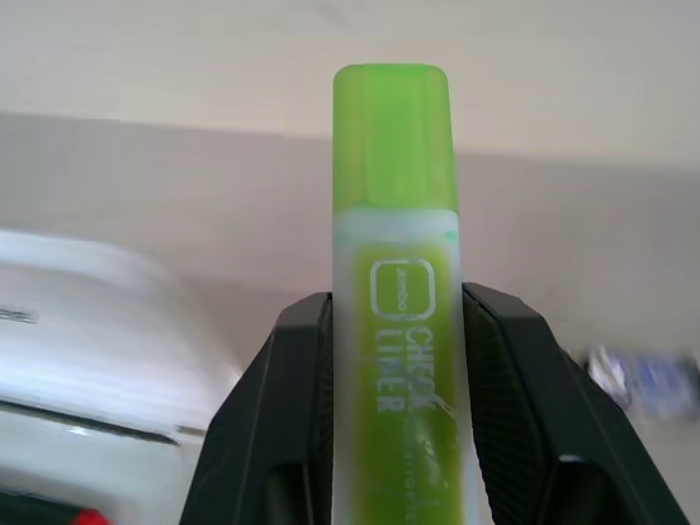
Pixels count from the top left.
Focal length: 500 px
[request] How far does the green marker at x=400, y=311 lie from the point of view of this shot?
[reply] 8.7 cm.
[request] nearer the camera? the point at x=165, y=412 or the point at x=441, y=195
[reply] The point at x=441, y=195 is the nearer one.
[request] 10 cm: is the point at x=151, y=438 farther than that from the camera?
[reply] yes
